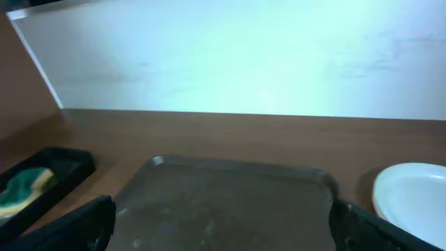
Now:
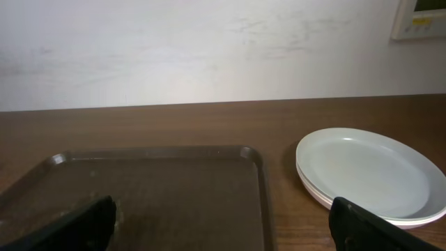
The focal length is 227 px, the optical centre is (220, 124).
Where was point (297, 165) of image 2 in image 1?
[374, 198]
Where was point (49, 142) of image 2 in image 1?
[147, 142]
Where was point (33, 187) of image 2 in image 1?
[142, 183]
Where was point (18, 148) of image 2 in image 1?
[126, 145]
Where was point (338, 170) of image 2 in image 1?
[421, 210]
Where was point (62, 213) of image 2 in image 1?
[167, 210]
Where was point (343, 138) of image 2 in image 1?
[428, 175]
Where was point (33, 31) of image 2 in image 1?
[137, 48]
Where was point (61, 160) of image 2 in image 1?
[160, 161]
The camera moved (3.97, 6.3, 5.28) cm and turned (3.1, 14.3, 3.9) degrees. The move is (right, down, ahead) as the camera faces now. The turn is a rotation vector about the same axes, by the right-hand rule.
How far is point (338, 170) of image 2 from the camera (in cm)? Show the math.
Same point in image 1: (421, 210)
Lens distortion: small
With the camera's turn undone = (421, 210) rotated by (-3.1, -14.3, -3.9) degrees = (344, 199)
Disparity in y = 199 - 170 = 29 px
Pixels from centre = 199 - 124 = 75 px
Depth = (focal length * move down - pixels from centre * move ahead) / disparity = (227 * 6.3 - 75 * 5.28) / 29 = (1430.1 - 396) / 29 = 1034.1 / 29 = 35.7 cm
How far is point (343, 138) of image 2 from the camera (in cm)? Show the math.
Same point in image 1: (428, 175)
Lens distortion: small
With the camera's turn undone = (428, 175) rotated by (-3.1, -14.3, -3.9) degrees = (346, 168)
Disparity in y = 168 - 138 = 30 px
Pixels from centre = 168 - 124 = 44 px
Depth = (focal length * move down - pixels from centre * move ahead) / disparity = (227 * 6.3 - 44 * 5.28) / 30 = (1430.1 - 232.32) / 30 = 1197.78 / 30 = 39.9 cm
